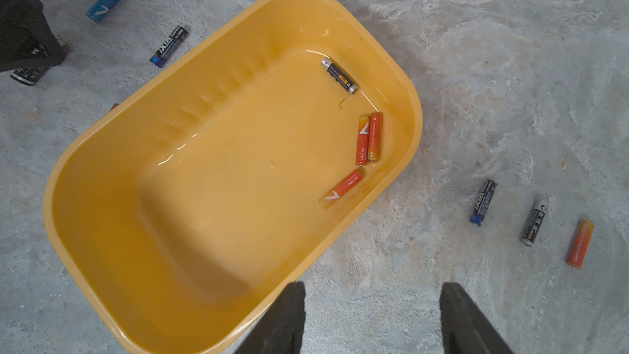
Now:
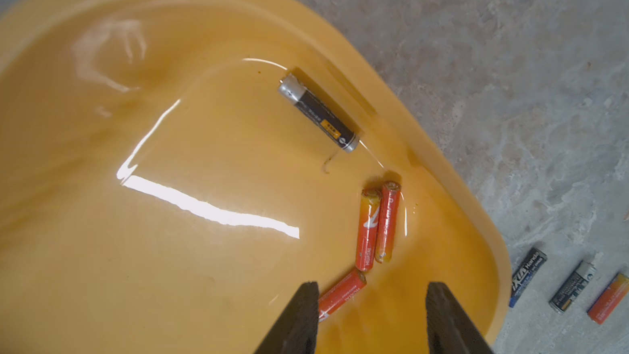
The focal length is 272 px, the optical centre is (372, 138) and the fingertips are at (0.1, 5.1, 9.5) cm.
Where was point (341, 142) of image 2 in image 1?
[347, 85]
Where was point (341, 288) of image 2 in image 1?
[347, 178]
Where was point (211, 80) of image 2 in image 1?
[293, 59]
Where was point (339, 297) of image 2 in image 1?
[346, 184]
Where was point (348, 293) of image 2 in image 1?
[352, 181]
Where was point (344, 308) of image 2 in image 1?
[349, 194]
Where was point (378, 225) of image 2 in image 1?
[368, 135]
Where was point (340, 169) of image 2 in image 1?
[348, 106]
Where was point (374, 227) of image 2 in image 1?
[365, 134]
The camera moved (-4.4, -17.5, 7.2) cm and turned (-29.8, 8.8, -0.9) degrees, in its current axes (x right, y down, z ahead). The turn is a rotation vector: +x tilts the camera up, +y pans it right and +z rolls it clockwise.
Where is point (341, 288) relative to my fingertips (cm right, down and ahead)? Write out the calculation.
In image 1: (347, 178)
Lens distortion: small
Corrected for the turn = (347, 178) rotated by (29.8, -8.8, 0.9) degrees = (300, 29)
Shift in y = 29 − 288 = -259 px
Pixels from centre = 29 − 138 = -109 px
Depth = (focal length × move down − pixels from centre × move ahead) ÷ shift = (272 × (-17.5) − (-109) × 7.2) ÷ (-259) = (-4760 − (-784.8)) ÷ (-259) = -3975.2 ÷ (-259) = 15.3 cm
Right of the camera ≈ -1.7 cm
Down from the camera ≈ 7.8 cm
Offset = (right, down, depth) − fingertips = (-1.7, 7.8, 15.3) − (0.1, 5.1, 9.5) = (-1.8, 2.7, 5.8) cm
Between the fingers? no
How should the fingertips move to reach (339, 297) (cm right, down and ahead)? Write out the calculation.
In image 1: (346, 184)
Lens distortion: small
Corrected for the turn = (346, 184) rotated by (29.8, -8.8, 0.9) degrees = (300, 36)
Shift in y = 36 − 297 = -261 px
Pixels from centre = 36 − 138 = -102 px
Depth = (focal length × move down − pixels from centre × move ahead) ÷ shift = (272 × (-17.5) − (-102) × 7.2) ÷ (-261) = (-4760 − (-734.4)) ÷ (-261) = -4025.6 ÷ (-261) = 15.4 cm
Right of the camera ≈ -1.8 cm
Down from the camera ≈ 8.4 cm
Offset = (right, down, depth) − fingertips = (-1.8, 8.4, 15.4) − (0.1, 5.1, 9.5) = (-1.9, 3.3, 5.9) cm
Between the fingers? no
